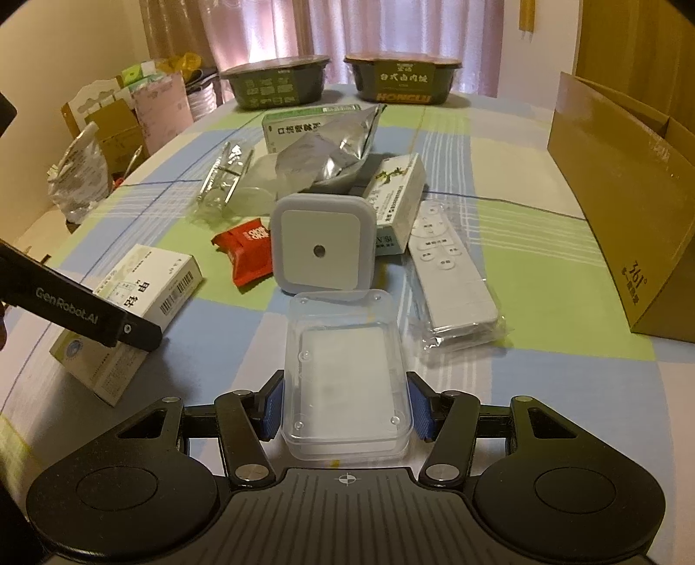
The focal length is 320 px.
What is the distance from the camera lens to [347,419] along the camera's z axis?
0.13 m

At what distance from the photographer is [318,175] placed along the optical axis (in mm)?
215

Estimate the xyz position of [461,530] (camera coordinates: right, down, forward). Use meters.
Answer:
(0.019, 0.038, 0.041)

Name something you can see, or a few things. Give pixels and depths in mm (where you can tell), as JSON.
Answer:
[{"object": "checked tablecloth", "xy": [543, 382], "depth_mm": 164}, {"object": "bagged remote", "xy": [447, 269], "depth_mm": 204}, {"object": "square white night light", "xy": [323, 244], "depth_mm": 194}, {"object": "open brown cardboard container", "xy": [629, 209]}, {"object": "red packet", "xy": [247, 249], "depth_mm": 232}, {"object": "clear plastic case", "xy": [347, 374]}]

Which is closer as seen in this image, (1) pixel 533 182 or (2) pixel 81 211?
(1) pixel 533 182

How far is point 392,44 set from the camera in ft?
3.74

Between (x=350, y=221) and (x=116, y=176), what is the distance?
1.23m

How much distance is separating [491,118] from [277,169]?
1.384 ft

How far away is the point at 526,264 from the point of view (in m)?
0.23

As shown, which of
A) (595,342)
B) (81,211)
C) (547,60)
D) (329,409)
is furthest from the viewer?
(81,211)

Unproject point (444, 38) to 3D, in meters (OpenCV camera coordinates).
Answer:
(0.425, -1.162, 1.044)

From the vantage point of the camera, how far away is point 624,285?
0.633 ft

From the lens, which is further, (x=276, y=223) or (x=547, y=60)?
(x=547, y=60)

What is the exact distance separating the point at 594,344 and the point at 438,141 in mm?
324

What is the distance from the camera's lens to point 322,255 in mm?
198

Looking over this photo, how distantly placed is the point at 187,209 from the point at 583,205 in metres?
0.43

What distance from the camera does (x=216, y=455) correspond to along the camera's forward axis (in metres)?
0.14

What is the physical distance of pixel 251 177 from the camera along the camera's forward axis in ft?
0.92
